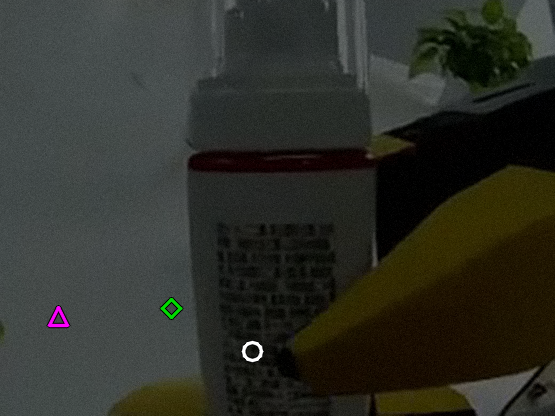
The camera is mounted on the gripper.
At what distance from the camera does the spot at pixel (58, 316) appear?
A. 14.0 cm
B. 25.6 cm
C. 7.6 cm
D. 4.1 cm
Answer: B
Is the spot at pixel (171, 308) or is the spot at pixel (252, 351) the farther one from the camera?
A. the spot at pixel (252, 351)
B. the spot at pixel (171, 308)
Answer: B
